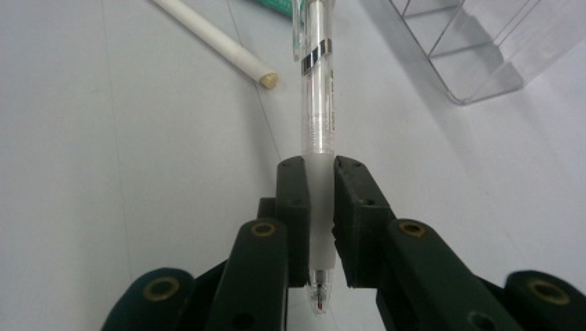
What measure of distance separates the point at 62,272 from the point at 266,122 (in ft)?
0.445

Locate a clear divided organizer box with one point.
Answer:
(477,47)

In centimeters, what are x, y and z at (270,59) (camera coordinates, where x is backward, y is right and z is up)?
(-21.1, -1.6, 7.4)

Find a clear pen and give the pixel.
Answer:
[317,117]

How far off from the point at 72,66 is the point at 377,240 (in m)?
0.229

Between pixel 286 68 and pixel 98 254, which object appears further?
pixel 286 68

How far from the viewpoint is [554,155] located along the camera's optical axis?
19.0 cm

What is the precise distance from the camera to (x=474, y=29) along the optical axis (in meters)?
0.172

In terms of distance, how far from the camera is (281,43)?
0.217 m

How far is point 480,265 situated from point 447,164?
6.0 cm

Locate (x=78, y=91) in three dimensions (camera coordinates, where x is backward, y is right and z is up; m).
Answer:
(-0.194, -0.140, 0.048)

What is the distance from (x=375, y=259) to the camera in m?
0.074

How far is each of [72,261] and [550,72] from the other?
1.077 ft

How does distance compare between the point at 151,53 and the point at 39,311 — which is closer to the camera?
the point at 39,311

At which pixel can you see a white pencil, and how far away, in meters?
(213, 42), 0.205 meters

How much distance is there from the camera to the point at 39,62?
0.662 ft

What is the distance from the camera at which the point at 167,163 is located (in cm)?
17.8

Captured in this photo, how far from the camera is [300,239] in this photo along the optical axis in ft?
0.246

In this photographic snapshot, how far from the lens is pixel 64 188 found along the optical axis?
16.9cm
